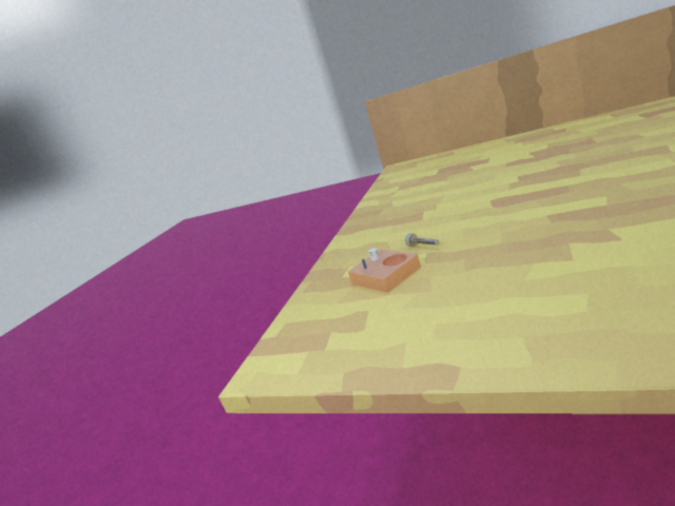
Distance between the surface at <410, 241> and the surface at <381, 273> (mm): 128 millimeters
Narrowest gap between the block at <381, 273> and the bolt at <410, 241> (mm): 48 millimeters
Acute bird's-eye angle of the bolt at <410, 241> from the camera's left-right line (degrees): 48°
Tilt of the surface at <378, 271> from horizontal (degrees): 0°
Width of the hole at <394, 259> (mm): 40 millimeters
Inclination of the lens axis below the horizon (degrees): 21°
